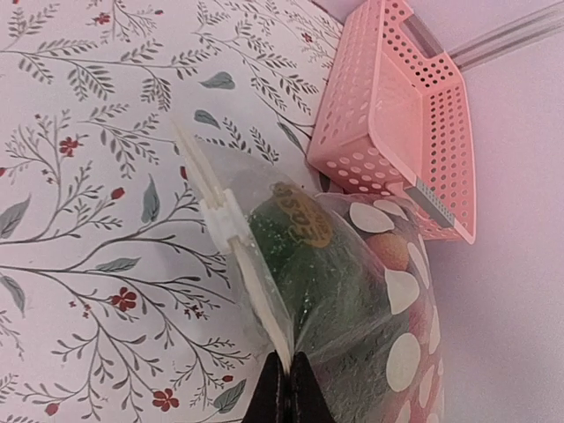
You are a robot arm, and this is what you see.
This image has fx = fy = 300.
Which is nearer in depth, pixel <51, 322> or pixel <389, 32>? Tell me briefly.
Pixel <51, 322> is closer.
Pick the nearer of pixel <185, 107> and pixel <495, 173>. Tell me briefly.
Pixel <185, 107> is nearer the lens.
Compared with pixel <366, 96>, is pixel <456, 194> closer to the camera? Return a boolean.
False
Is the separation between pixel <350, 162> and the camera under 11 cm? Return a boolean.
False
